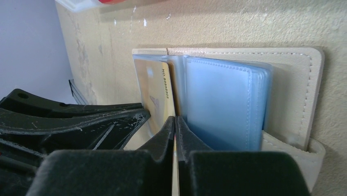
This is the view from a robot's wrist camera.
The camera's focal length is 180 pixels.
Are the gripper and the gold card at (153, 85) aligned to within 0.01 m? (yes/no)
no
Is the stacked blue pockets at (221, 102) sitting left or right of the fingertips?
right
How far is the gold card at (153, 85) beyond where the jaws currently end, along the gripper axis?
3 cm
